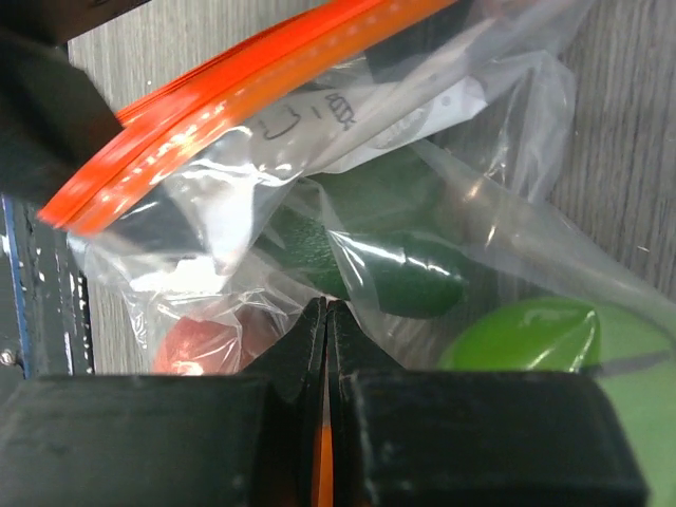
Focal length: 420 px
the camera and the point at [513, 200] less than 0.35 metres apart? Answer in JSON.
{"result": true}
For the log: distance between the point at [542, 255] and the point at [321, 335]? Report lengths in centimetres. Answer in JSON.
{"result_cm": 8.7}
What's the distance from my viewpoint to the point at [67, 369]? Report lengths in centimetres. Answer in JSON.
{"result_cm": 27.0}
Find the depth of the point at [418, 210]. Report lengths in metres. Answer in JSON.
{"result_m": 0.158}
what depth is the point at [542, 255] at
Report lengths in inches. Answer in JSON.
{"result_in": 5.6}
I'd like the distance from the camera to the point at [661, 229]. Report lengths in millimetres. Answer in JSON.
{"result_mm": 129}
